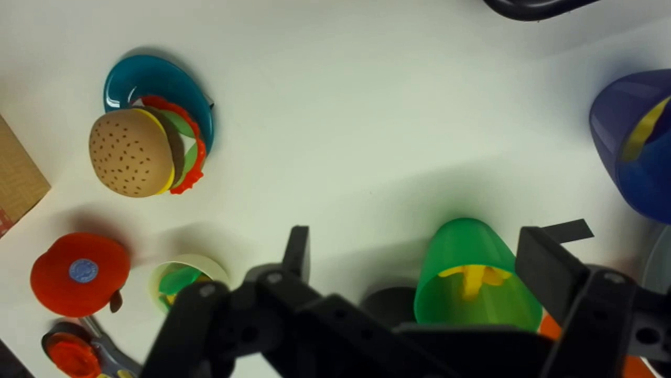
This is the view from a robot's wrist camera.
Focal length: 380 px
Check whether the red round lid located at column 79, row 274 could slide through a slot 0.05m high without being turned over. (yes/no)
No
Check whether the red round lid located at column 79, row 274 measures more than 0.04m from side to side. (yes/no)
Yes
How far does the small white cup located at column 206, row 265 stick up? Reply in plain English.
Its top is 0.036m up.
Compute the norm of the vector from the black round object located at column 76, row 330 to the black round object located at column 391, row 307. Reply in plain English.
Just about 0.397m.
